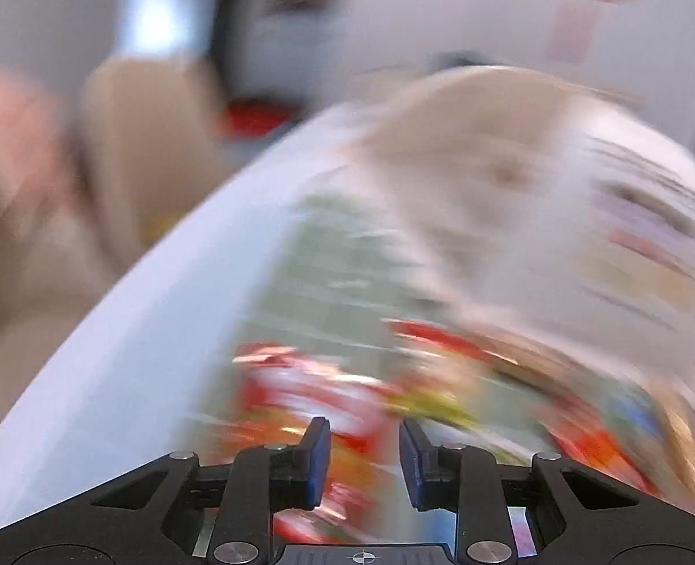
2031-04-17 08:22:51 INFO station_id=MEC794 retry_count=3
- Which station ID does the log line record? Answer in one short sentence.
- The log line records the station ID MEC794.
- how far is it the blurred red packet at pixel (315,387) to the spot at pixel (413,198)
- 338 millimeters
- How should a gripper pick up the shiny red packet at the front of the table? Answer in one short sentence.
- Grip it gently by an edge so that it isn't crushed or torn.
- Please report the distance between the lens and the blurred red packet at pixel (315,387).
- About 269 millimeters from the camera.
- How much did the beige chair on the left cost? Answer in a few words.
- Can't tell from the photo.
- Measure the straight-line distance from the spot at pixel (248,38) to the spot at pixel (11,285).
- That's roughly 3135 millimeters.
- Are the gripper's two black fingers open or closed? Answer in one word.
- Open
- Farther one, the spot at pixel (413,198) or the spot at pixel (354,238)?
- the spot at pixel (413,198)
